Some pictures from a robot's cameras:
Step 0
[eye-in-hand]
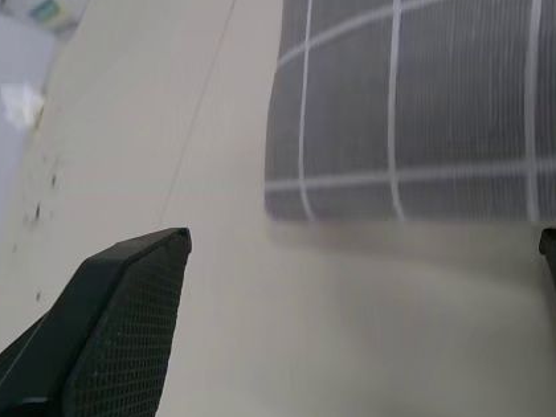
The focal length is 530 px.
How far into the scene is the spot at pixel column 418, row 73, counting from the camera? About 10.6 cm
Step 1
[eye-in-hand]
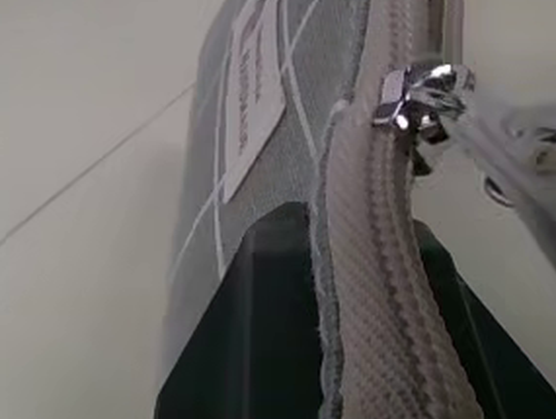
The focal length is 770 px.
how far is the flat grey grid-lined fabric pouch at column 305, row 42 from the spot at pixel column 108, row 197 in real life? About 15.7 cm
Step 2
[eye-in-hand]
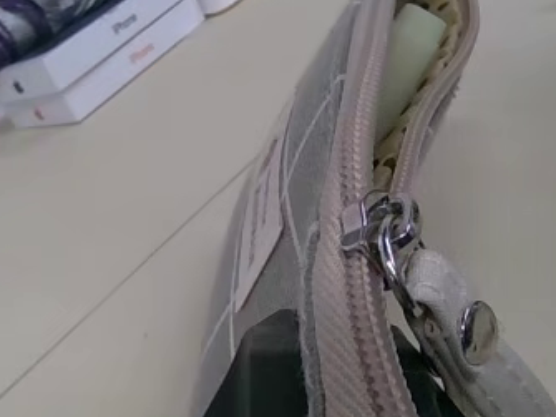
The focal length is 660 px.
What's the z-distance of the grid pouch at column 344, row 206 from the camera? About 8.2 cm
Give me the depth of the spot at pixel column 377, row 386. About 6.4 cm
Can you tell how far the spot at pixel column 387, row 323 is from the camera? About 7.0 cm
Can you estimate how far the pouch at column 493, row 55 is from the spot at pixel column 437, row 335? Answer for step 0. About 5.8 cm
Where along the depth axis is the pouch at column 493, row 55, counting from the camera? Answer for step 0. About 9.1 cm
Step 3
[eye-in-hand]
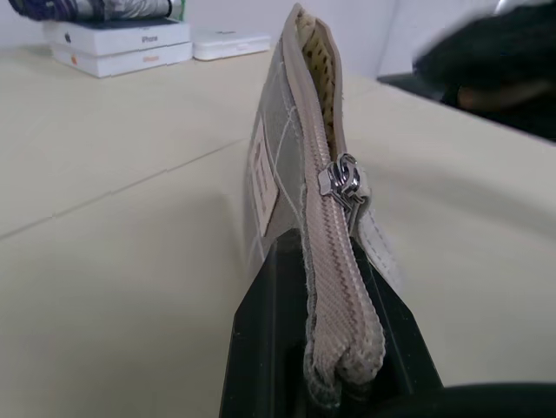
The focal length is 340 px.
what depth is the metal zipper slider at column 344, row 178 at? About 7.2 cm
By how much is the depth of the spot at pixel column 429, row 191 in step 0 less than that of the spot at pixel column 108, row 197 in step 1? 16.1 cm
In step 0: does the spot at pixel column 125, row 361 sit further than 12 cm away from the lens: No
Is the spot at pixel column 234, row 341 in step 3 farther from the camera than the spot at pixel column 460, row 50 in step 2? No
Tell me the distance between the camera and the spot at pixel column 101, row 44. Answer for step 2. About 51.2 cm
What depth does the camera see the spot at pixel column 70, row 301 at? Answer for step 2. About 28.0 cm
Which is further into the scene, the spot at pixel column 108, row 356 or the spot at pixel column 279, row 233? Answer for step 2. The spot at pixel column 108, row 356
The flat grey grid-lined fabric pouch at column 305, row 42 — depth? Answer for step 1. About 12.8 cm
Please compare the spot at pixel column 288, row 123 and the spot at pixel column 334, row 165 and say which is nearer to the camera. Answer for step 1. The spot at pixel column 334, row 165
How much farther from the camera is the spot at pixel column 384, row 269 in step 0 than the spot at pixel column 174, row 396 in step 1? 5.5 cm
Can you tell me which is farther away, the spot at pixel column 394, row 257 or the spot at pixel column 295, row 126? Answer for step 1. The spot at pixel column 295, row 126
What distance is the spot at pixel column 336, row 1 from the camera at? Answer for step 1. About 11.7 cm
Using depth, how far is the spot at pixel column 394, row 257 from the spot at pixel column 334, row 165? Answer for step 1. About 1.3 cm
